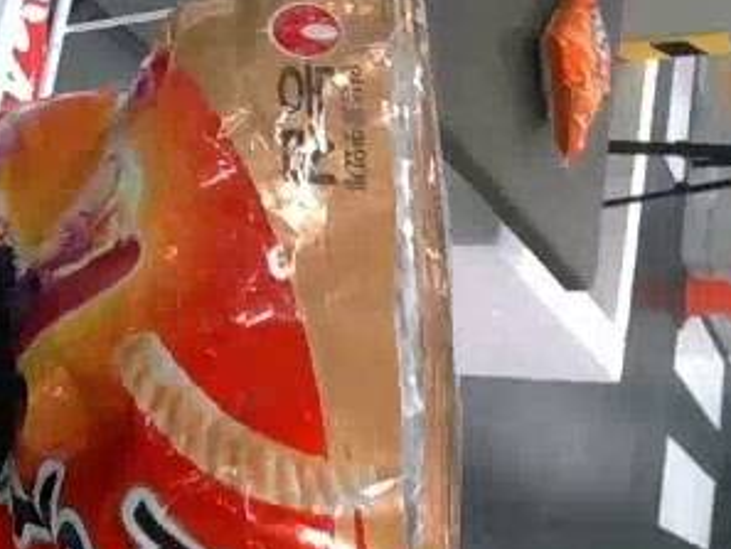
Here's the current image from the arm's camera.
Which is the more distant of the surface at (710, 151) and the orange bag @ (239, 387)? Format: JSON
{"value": "surface at (710, 151)"}
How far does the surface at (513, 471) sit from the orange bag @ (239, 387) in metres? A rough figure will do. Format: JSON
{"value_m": 3.4}
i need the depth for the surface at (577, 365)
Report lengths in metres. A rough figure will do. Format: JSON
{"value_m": 2.1}
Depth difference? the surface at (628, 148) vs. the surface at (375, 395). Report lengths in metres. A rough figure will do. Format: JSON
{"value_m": 2.0}
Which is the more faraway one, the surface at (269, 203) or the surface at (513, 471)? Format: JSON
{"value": "surface at (513, 471)"}
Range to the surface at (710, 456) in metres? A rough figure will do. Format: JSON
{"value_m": 5.8}
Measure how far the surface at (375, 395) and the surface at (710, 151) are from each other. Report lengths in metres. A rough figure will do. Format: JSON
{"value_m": 2.1}
